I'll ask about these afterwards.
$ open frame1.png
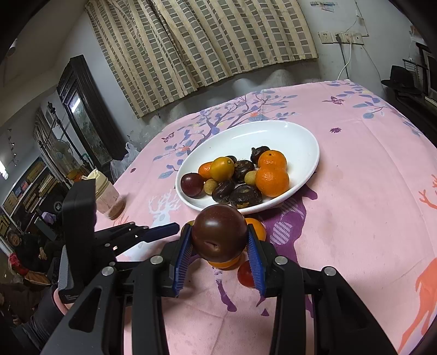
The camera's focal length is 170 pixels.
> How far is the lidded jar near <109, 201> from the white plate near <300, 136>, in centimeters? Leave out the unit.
44.4
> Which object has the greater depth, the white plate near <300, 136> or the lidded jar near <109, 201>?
lidded jar
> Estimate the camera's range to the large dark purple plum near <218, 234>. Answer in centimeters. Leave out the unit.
10.3
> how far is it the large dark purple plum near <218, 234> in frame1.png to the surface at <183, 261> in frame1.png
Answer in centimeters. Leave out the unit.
2.9
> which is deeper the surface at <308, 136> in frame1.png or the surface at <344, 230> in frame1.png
surface at <308, 136> in frame1.png
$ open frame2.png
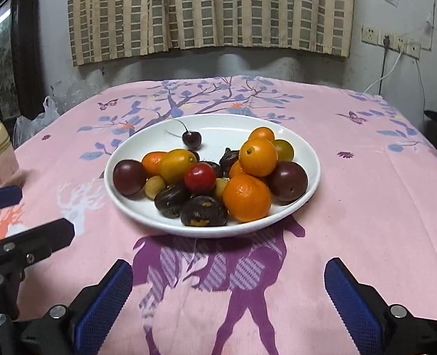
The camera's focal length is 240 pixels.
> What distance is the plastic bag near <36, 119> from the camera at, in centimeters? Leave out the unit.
103.3
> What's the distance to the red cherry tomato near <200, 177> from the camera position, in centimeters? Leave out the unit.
22.0
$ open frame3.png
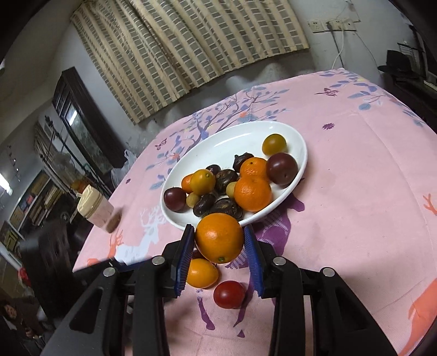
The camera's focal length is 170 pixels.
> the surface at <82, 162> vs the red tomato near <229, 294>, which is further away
surface at <82, 162>
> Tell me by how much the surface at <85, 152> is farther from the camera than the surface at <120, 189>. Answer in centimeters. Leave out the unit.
91.7
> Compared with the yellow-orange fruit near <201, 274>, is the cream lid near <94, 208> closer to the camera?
no
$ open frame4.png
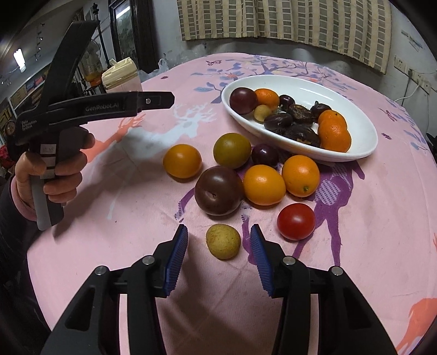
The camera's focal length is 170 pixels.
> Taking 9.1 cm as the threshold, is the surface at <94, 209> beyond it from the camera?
yes
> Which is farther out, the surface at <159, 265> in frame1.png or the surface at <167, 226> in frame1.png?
surface at <167, 226> in frame1.png
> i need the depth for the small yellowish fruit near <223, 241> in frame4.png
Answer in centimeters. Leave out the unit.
11.2
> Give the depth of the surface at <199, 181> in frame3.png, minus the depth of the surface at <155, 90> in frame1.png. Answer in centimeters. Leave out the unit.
-83.0
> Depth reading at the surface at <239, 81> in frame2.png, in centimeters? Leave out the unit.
63.0
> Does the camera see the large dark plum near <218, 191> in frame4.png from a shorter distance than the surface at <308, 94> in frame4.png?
yes
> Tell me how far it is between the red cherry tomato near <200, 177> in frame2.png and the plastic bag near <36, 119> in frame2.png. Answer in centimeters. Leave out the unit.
133.0
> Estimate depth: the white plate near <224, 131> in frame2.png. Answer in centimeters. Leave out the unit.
37.8
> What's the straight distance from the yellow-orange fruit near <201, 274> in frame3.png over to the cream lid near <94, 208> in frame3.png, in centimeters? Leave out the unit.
33.6
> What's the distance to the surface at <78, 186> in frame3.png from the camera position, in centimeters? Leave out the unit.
216.7
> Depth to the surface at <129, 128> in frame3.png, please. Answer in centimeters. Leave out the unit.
138.1
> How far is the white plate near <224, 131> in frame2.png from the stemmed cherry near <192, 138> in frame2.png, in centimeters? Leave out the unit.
6.6
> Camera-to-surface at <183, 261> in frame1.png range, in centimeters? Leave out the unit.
8.6
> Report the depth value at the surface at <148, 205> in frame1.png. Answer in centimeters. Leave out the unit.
34.3
